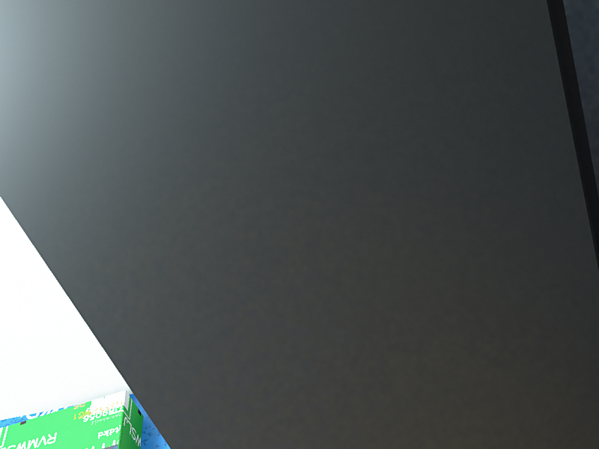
the spot at pixel (x=1, y=337) range from camera:
0.80 metres
the spot at pixel (x=17, y=442) to the spot at pixel (x=146, y=382) straight line:
0.43 metres
closer to viewer the spot at pixel (x=17, y=442) vs the spot at pixel (x=278, y=248):
the spot at pixel (x=278, y=248)
true distance the spot at pixel (x=338, y=118) to the spot at pixel (x=278, y=248):
0.06 metres
viewer distance to the spot at pixel (x=48, y=410):
0.86 metres
nearest pick (the spot at pixel (x=25, y=395), the spot at pixel (x=338, y=118)):
the spot at pixel (x=338, y=118)
depth reading for the spot at pixel (x=146, y=382):
0.41 metres
